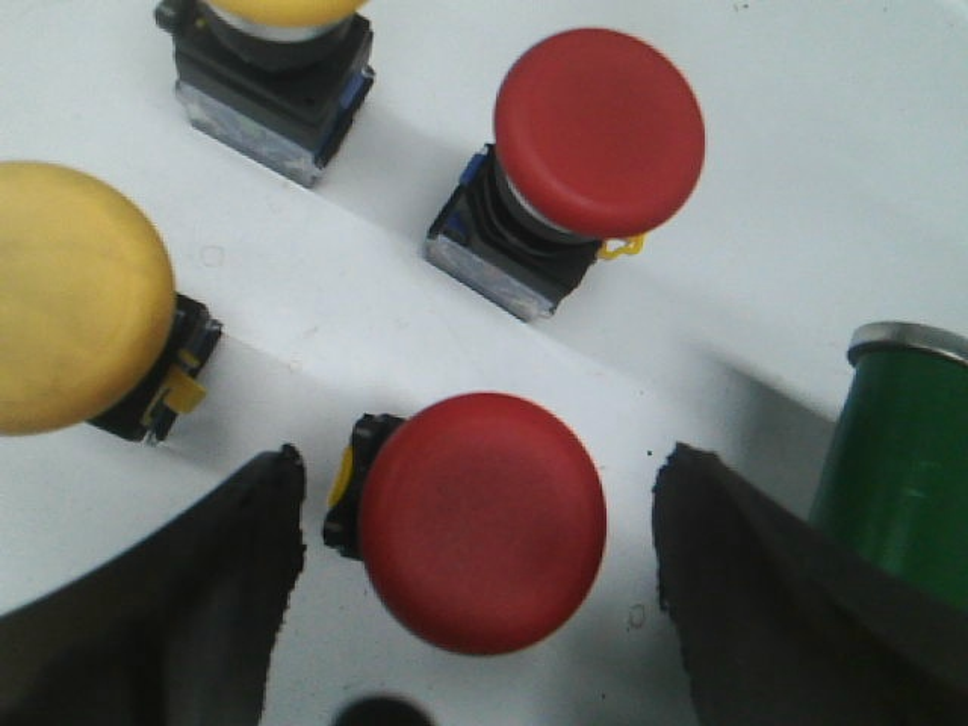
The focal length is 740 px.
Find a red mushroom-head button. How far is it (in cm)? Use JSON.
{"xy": [481, 519], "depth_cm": 11.1}
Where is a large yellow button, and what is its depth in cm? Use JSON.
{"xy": [70, 295], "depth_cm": 10.2}
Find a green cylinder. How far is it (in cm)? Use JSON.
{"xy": [900, 439], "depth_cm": 14.2}
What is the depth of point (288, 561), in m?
0.116
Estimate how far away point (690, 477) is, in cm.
11.3
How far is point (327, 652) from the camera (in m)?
0.171
